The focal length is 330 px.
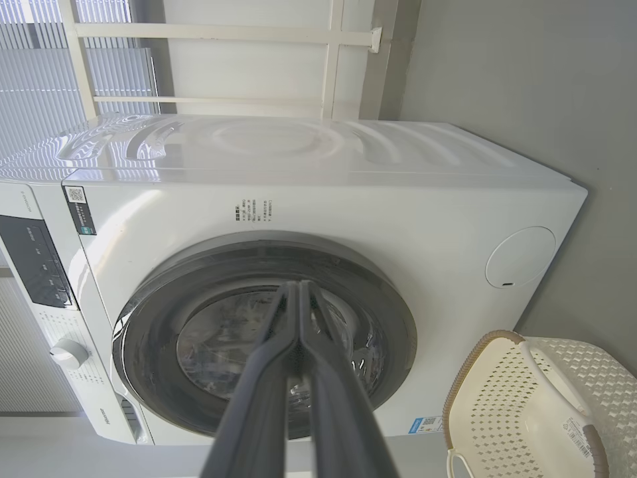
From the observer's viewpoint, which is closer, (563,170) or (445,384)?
(563,170)

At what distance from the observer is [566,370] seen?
369mm

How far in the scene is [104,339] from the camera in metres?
0.470

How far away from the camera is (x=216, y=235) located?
15.42 inches

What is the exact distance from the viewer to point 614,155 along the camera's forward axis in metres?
0.422

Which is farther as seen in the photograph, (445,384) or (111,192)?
(445,384)

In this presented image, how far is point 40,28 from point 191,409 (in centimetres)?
117.0

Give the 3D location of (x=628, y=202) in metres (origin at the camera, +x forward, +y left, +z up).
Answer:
(0.406, -0.369, 0.043)

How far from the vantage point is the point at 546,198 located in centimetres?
42.4

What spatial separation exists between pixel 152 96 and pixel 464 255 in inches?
40.76

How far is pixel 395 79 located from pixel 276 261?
81.8cm

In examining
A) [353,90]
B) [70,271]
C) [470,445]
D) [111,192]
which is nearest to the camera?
[111,192]

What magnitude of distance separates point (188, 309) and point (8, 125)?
1123 millimetres

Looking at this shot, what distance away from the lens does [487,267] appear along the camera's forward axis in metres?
0.470

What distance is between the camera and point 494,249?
45.4 cm

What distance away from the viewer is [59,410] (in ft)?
5.334

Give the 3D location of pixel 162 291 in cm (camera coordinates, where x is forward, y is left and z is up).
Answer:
(38.3, 19.1, -6.5)

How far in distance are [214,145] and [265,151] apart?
8.1 centimetres

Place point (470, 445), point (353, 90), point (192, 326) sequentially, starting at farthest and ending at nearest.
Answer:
point (353, 90), point (470, 445), point (192, 326)

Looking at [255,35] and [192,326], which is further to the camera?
[255,35]

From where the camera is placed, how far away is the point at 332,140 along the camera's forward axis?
0.547 meters

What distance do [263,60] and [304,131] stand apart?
1.902 feet

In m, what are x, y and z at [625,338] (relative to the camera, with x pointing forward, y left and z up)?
(0.404, -0.365, -0.118)
